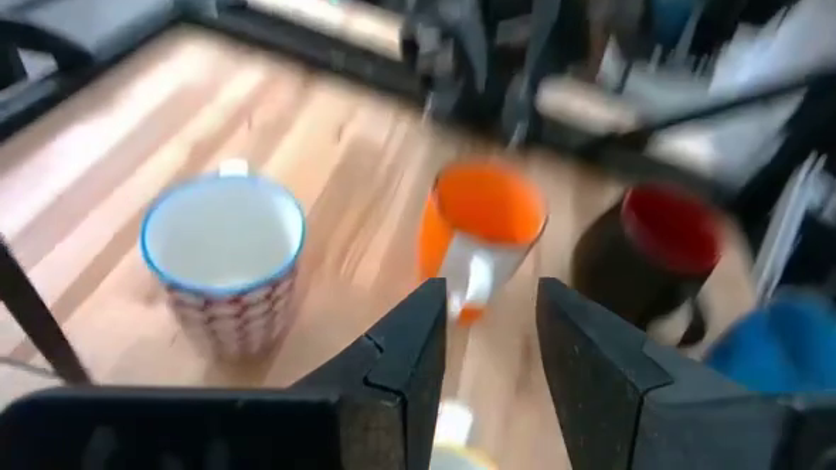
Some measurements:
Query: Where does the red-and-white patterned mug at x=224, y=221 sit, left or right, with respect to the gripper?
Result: left
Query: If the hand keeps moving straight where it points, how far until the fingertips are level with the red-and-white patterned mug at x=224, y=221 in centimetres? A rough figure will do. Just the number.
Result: 16
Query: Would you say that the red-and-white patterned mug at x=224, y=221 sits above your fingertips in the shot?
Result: yes
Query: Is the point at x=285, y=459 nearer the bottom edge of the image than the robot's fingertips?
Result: yes
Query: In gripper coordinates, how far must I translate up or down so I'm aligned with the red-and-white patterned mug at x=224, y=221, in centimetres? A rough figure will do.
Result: down: 4
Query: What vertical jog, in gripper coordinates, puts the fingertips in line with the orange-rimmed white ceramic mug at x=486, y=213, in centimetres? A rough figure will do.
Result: down: 6
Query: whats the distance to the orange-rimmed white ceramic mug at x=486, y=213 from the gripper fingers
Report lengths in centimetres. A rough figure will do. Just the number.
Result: 25
